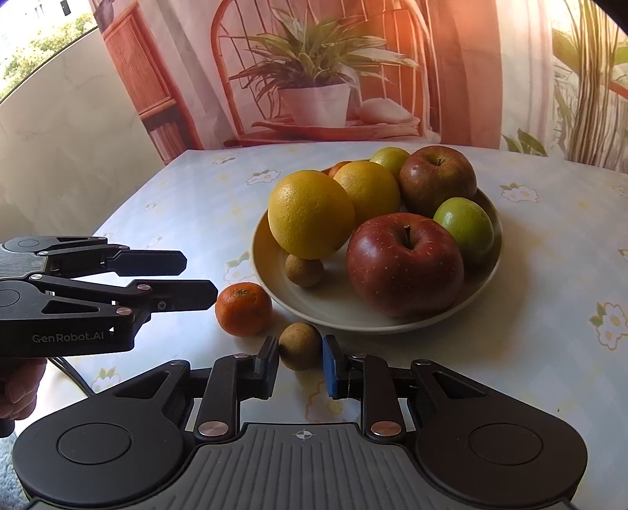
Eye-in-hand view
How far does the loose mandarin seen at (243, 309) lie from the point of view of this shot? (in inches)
7.3 inches
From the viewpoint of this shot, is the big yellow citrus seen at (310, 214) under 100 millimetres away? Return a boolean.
false
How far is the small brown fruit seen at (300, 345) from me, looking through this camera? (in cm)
13.8 centimetres
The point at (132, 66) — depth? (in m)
0.494 metres
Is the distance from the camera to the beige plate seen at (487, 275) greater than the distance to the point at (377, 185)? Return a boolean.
false
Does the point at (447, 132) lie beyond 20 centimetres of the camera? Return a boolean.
true
